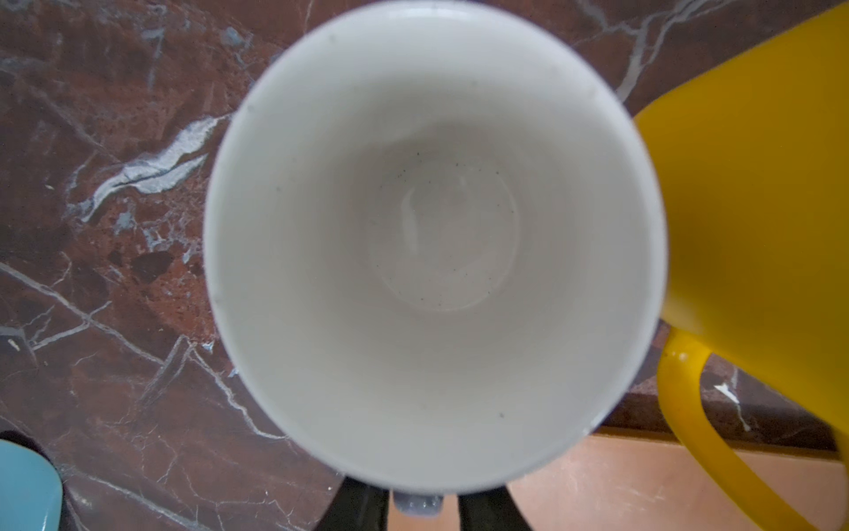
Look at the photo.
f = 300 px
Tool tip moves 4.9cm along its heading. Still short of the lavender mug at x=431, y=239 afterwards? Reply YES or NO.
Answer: YES.
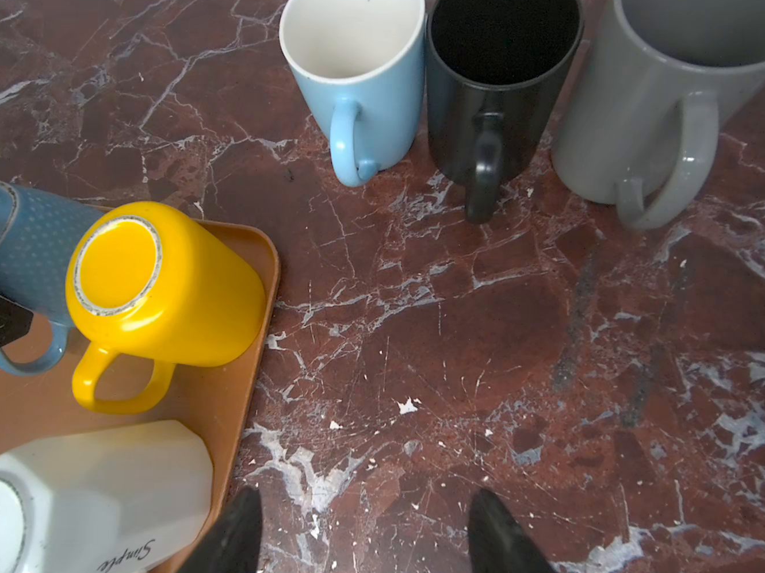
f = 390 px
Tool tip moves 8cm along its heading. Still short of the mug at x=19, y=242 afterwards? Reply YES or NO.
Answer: YES.
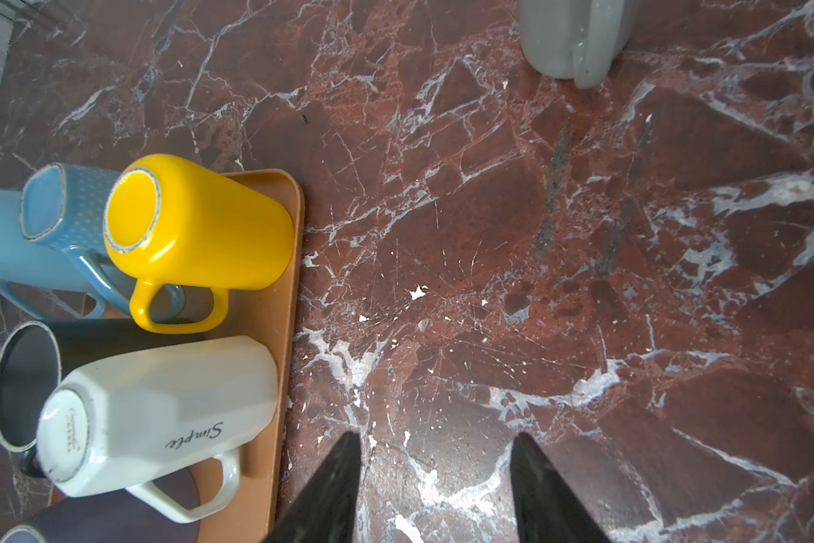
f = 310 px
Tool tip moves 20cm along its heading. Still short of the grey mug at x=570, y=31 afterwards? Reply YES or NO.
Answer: NO.
